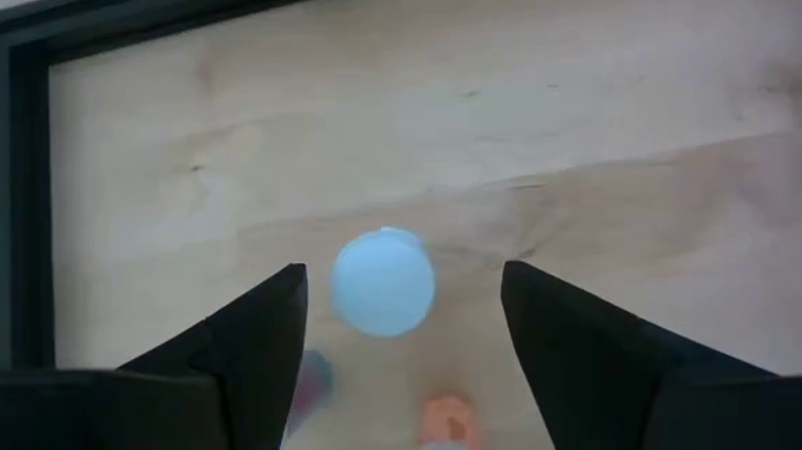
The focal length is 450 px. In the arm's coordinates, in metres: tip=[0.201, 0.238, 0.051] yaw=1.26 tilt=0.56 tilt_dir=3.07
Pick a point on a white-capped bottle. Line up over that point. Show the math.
White-capped bottle: at (385, 281)
Where the gripper would land: (404, 283)
Error right in the picture ≈ -0.005 m
Error up in the picture ≈ 0.000 m
Picture right, in the arm's axes = (cos(yaw), sin(yaw)) = (cos(1.26), sin(1.26)) = (0.306, 0.952)
Picture up, in the arm's axes = (-sin(yaw), cos(yaw)) = (-0.952, 0.306)
Move = error right × picture right + error up × picture up = -0.005 × (0.306, 0.952) + 0.000 × (-0.952, 0.306) = (-0.002, -0.005) m
New position = tip + move = (0.201, 0.238) + (-0.002, -0.005) = (0.199, 0.233) m
Length of the move = √((-0.002)² + (-0.005)²) = 0.005 m
Lined up already (within 0.02 m)? 0.005 < 0.02, so yes
